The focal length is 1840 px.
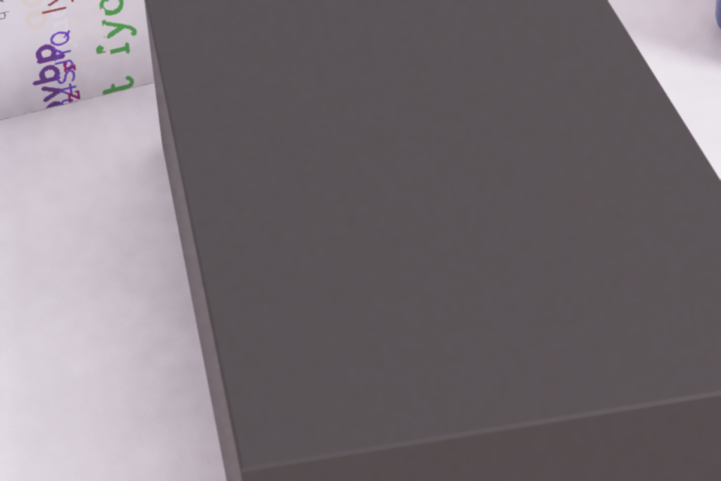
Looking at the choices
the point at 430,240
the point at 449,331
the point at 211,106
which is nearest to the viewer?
the point at 449,331

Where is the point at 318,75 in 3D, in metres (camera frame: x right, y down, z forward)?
(-0.013, -0.052, 0.574)

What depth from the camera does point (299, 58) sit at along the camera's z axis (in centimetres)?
58.3

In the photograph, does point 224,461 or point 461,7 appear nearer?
point 224,461

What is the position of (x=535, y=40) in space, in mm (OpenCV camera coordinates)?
(56, -64, 586)

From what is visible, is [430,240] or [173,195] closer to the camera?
[430,240]

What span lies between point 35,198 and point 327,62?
128mm

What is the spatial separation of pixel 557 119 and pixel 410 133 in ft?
0.145

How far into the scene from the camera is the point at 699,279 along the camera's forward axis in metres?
0.483

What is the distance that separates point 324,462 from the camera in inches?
17.12

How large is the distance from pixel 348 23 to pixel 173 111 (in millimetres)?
73

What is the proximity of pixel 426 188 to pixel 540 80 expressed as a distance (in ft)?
0.221

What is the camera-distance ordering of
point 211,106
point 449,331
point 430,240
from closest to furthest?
point 449,331, point 430,240, point 211,106

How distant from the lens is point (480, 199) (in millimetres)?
516

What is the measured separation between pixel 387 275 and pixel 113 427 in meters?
0.108

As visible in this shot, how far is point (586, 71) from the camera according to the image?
22.43 inches

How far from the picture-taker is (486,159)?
1.747 ft

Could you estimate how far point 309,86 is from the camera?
56.9 cm

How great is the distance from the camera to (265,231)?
20.01 inches

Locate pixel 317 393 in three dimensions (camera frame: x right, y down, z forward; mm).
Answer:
(-11, 38, 452)

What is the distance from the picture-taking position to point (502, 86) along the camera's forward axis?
1.853 feet

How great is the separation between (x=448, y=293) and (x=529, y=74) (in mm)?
113
